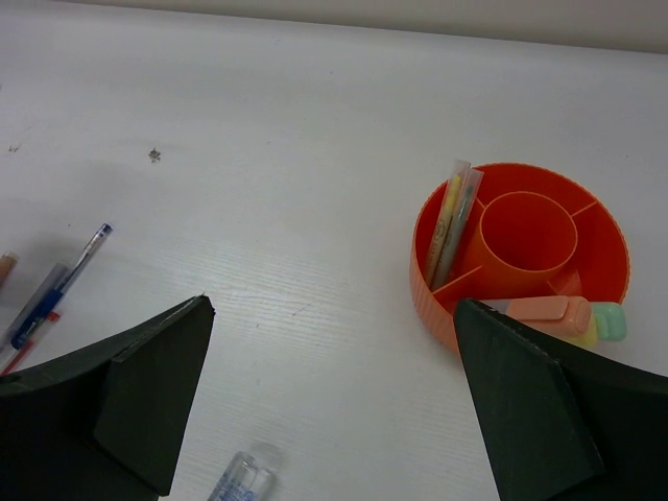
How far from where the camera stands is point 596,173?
16.31 inches

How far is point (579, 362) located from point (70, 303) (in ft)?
1.50

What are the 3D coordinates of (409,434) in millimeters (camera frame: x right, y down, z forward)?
(63, 148, 325)

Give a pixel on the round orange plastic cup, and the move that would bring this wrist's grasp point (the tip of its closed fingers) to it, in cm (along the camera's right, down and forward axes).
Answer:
(429,293), offset (6.8, 1.0, 13.2)

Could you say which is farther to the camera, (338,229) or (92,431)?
(338,229)

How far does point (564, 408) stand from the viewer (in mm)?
77

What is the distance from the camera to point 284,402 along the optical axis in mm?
347

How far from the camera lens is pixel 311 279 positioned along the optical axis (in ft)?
1.30

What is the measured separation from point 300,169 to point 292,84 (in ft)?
0.45

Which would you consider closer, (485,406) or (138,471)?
(138,471)

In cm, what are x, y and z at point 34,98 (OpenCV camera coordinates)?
(-40.8, -20.8, 56.1)

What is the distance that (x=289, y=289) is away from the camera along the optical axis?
39.3 centimetres

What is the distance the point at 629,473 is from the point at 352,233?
13.95 inches

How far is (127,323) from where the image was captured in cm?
39.5

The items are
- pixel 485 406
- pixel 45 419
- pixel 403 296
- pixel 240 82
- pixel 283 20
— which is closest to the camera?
pixel 45 419

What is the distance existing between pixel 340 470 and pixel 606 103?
47.0cm

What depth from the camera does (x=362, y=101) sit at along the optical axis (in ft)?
1.62

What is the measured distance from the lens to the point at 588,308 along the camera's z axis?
215mm
